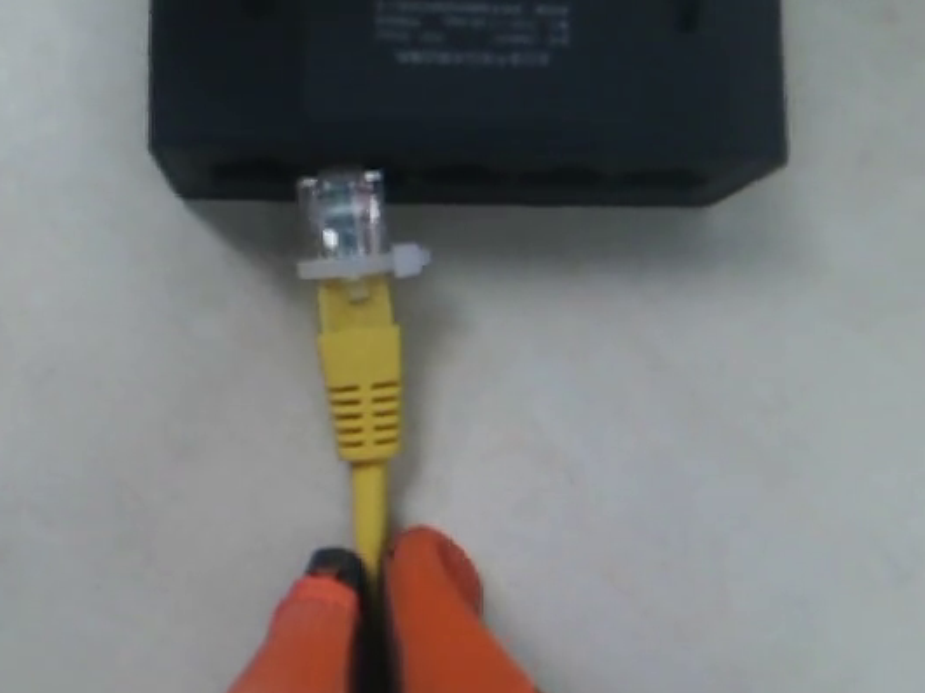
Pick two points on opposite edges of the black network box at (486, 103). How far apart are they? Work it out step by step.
Actual span ≈ 8.0 cm
Edge pixels: (149, 103), (786, 103)
Span in the image = 786 - 149 = 637 px
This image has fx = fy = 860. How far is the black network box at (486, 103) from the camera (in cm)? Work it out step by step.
Distance from the camera = focal length × actual span / span in the image = 860 × 8.0 / 637 = 10.8 cm
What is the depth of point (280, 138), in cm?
10.8
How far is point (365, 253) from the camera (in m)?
0.111
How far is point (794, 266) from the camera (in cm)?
13.4
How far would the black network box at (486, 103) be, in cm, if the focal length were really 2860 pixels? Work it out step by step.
Distance from the camera = focal length × actual span / span in the image = 2860 × 8.0 / 637 = 35.9 cm
